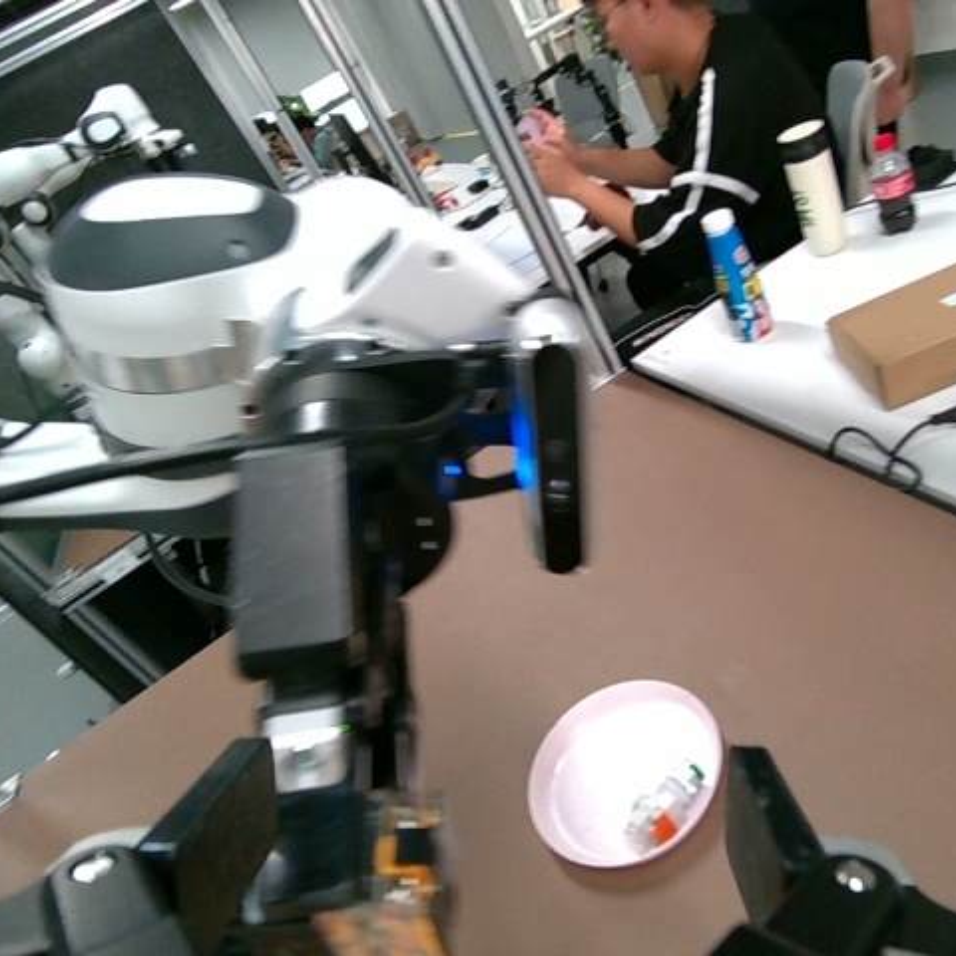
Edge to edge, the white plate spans nineteen centimetres.
